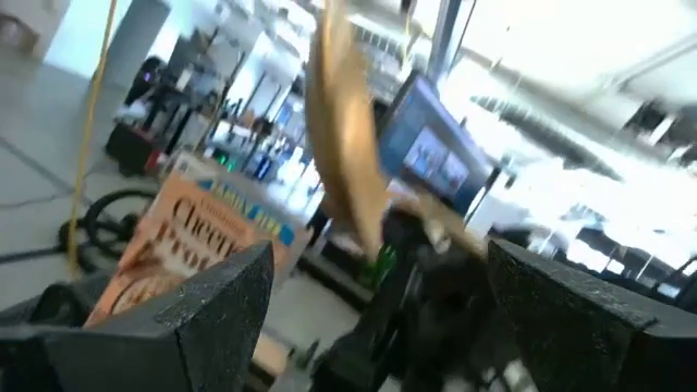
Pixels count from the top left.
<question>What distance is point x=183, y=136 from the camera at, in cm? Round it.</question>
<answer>407 cm</answer>
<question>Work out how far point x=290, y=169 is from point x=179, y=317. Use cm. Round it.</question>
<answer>494 cm</answer>
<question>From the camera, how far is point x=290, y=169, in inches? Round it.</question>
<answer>194 in</answer>
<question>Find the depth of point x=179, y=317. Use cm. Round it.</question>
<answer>6 cm</answer>
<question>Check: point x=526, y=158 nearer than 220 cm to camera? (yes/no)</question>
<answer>No</answer>
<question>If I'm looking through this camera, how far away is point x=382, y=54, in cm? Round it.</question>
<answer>445 cm</answer>
